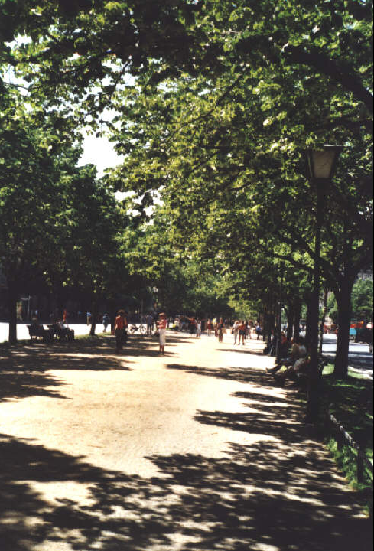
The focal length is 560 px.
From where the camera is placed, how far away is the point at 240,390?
15089 millimetres

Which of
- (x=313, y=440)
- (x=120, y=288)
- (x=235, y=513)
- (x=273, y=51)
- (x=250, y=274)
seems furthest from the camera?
(x=120, y=288)

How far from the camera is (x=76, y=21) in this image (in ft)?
25.0

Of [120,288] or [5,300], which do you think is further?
[5,300]

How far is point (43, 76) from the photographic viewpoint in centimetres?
829

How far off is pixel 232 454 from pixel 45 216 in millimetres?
17441

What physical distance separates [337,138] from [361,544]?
8664 mm

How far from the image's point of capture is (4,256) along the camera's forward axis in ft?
83.0

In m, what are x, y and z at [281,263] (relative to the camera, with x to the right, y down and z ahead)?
(3.53, -0.44, 20.86)

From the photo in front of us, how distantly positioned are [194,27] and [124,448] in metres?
5.67

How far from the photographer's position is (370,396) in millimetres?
3148

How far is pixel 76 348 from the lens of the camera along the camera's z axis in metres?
27.1

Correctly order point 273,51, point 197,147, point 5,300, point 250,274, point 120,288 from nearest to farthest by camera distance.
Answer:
point 273,51, point 197,147, point 250,274, point 120,288, point 5,300

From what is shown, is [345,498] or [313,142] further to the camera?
[313,142]

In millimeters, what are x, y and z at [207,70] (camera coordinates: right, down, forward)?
(262, -2600, 7069)

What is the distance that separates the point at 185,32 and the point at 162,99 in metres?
6.25

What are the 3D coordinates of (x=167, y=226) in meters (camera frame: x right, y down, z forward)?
(-0.68, -1.68, 18.89)

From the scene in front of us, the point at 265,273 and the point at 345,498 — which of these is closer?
the point at 345,498

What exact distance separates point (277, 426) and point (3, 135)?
1160cm

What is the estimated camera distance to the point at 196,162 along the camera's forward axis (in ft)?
36.2

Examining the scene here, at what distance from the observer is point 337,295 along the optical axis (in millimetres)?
17207

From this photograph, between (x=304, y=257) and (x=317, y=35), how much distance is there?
540 inches

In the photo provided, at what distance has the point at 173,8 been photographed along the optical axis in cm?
606
